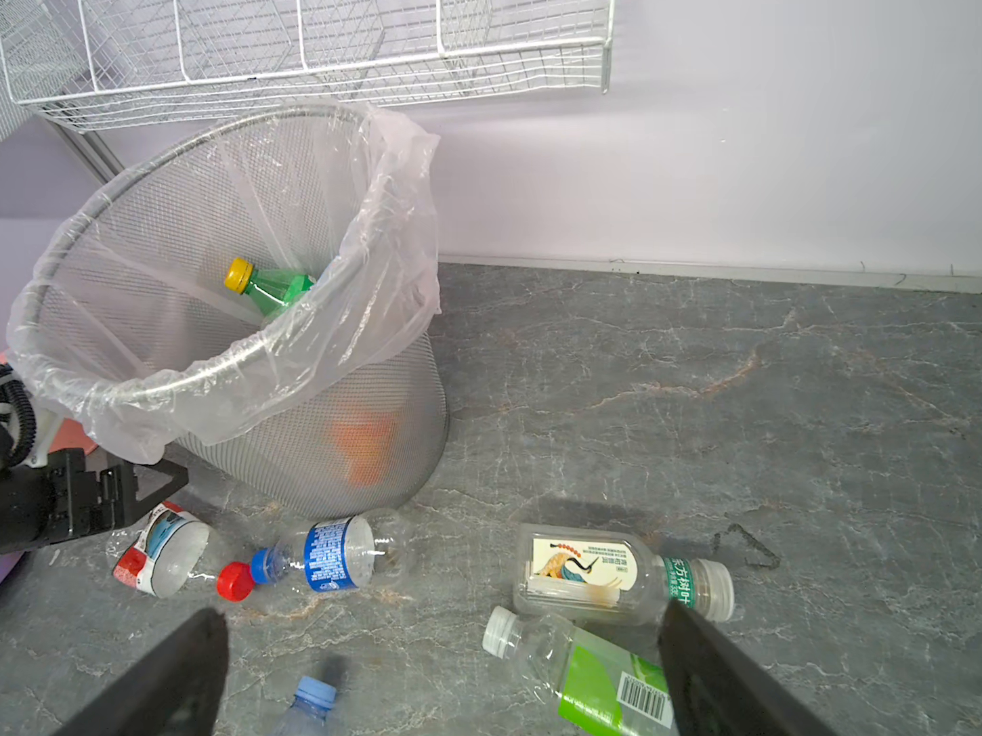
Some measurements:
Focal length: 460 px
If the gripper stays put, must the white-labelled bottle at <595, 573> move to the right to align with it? no
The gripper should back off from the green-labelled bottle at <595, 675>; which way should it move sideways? left
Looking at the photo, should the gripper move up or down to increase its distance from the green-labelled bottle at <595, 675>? up
